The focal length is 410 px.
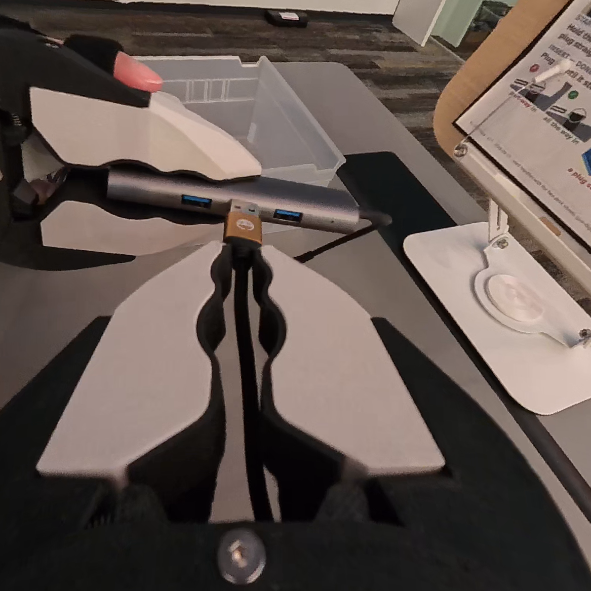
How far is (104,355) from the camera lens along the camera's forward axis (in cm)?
8.2

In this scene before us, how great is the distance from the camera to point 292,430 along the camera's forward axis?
0.236 ft

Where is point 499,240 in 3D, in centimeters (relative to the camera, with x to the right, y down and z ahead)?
(23.2, -6.5, 50.6)

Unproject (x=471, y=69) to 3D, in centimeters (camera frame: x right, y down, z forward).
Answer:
(16.1, -21.2, 39.2)

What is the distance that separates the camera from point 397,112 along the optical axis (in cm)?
230.2

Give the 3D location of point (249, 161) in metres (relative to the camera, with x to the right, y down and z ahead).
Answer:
(-0.021, -0.058, 0.174)

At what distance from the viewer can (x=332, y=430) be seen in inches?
2.86

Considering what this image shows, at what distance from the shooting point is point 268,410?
2.94 inches

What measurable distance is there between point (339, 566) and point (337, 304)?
0.195 ft

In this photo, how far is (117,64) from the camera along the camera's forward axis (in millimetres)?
151

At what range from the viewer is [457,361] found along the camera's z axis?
42.0 cm

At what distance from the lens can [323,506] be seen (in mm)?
61

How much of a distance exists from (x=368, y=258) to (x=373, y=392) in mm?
403

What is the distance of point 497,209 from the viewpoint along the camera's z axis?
45.3 centimetres

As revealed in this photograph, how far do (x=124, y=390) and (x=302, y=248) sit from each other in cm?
38.8
